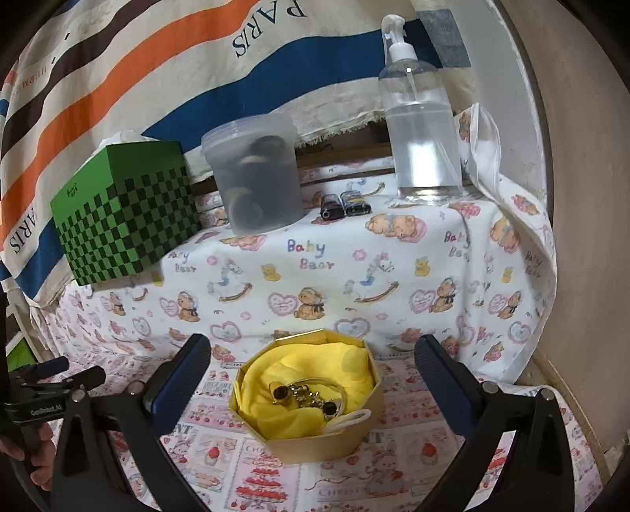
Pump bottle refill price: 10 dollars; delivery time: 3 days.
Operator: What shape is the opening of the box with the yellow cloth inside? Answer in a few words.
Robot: Roughly octagonal
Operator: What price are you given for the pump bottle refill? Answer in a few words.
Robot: 10 dollars
Operator: Camera distance of the translucent tub at <260, 177> (inches)? Just the number.
Robot: 8
Operator: camera to the green checkered box at <126, 221> distance pls
(Unit: inches) Just the number.
Robot: 7
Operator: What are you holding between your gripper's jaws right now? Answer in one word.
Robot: Nothing
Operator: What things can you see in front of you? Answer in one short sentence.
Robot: I can see a green checkered box, a translucent tub, a clear pump bottle, two small dark items, and a gold box holding yellow cloth and jewelry.
